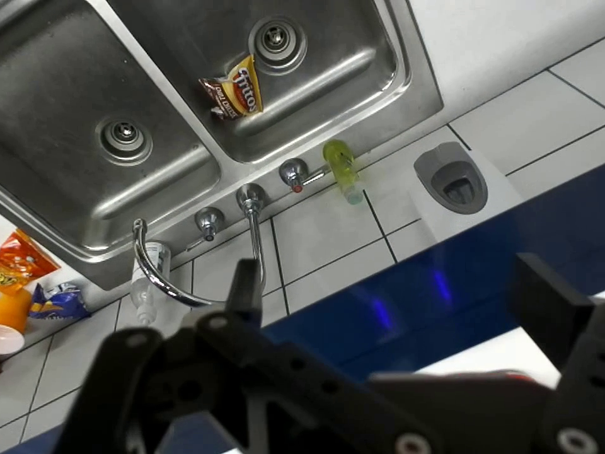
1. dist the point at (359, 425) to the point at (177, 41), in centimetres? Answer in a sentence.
The vector from the point at (359, 425) to the point at (177, 41) has a length of 86.2 cm.
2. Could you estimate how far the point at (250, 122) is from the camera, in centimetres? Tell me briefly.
The depth at the point at (250, 122) is 93.0 cm.
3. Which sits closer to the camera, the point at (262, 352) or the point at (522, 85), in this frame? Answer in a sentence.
Of the point at (262, 352) and the point at (522, 85), the camera is closer to the point at (262, 352).
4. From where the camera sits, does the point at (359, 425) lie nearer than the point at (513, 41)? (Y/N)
Y
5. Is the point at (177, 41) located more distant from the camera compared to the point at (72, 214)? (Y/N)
N
